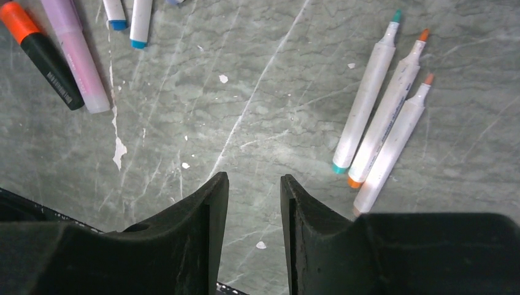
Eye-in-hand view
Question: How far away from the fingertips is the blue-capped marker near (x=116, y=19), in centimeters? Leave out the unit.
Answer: 18.2

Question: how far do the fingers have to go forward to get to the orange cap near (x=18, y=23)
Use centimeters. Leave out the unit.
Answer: 16.3

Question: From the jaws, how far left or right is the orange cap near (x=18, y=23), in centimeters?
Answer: left by 22.4

